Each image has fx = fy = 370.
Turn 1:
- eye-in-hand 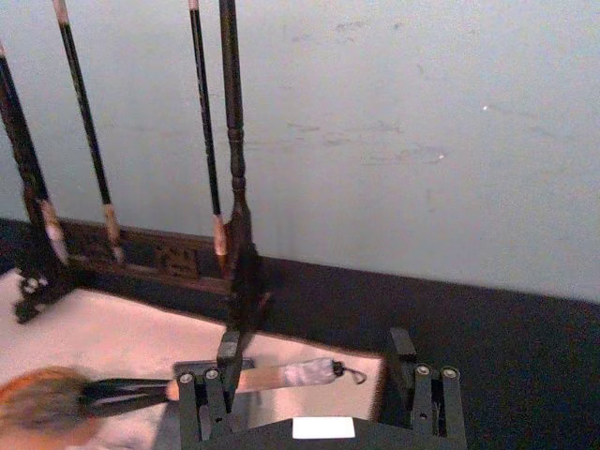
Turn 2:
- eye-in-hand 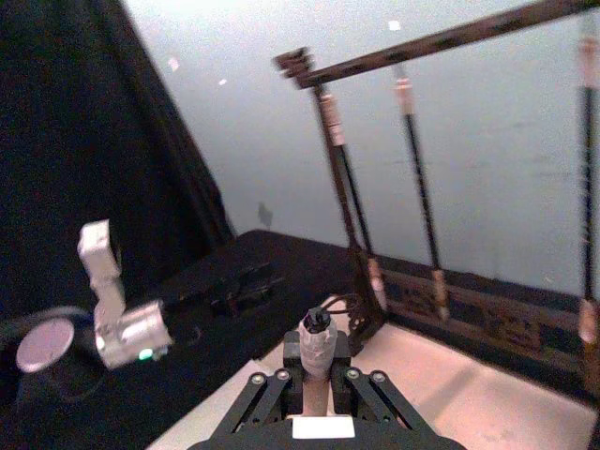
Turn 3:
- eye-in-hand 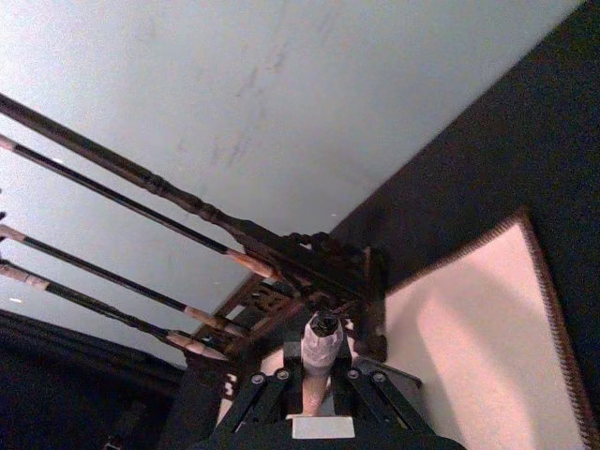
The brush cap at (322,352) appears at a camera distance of 5.5in.
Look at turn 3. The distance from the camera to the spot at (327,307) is 10.9in.
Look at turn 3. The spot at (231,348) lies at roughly 17.4in from the camera.
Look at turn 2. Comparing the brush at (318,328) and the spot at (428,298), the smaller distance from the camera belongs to the brush at (318,328).
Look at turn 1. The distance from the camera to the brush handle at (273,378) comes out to 8.7in.
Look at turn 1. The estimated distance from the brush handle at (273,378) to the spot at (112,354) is 8.6in.
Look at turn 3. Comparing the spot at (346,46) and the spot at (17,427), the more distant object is the spot at (17,427).
